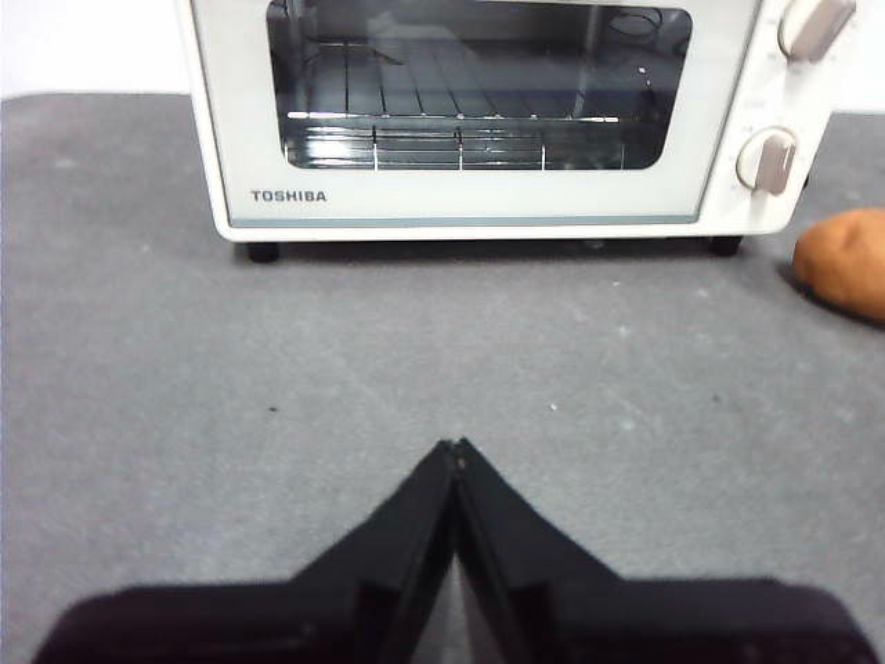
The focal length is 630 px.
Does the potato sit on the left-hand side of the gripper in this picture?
Nope.

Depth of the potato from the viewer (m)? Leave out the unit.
0.370

